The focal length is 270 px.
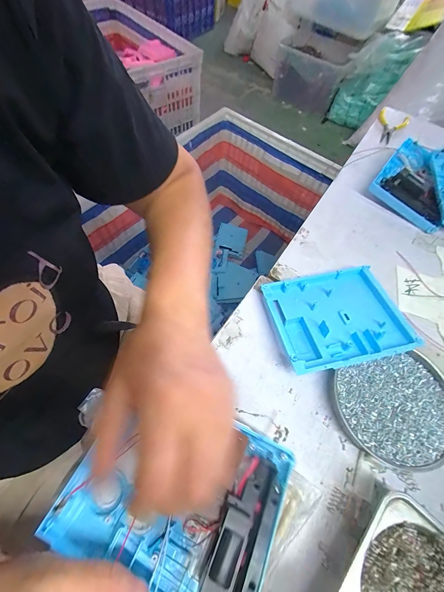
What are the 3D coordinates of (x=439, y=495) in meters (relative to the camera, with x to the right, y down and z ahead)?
(0.228, 0.209, 0.282)

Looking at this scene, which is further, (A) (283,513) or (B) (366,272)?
(B) (366,272)

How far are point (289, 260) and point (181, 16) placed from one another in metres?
2.681

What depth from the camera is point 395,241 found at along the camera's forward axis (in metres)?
0.432

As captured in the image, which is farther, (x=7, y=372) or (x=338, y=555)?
(x=338, y=555)

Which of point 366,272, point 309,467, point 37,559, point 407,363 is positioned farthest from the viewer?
point 366,272

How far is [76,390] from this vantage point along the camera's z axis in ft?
0.980

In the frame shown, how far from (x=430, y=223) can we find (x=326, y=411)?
36.7cm

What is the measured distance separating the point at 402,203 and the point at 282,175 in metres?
0.679

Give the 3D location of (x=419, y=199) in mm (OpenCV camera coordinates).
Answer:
(326, -159, 445)

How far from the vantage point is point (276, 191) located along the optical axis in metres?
1.133

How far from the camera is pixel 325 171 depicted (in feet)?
3.121

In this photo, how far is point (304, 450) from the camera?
292 mm

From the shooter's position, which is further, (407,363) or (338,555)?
(407,363)

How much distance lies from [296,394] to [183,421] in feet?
0.682

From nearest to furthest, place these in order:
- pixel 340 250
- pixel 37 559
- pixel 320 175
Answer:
pixel 37 559 < pixel 340 250 < pixel 320 175

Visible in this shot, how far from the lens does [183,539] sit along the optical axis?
0.685 ft

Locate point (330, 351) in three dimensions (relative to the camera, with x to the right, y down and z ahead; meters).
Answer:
(0.128, 0.066, 0.318)

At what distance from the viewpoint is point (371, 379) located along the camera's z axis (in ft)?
1.061

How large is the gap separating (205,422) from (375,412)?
0.807ft

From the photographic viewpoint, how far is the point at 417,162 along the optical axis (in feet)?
1.649

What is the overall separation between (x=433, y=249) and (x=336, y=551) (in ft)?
1.430

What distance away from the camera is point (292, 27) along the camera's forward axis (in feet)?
5.625
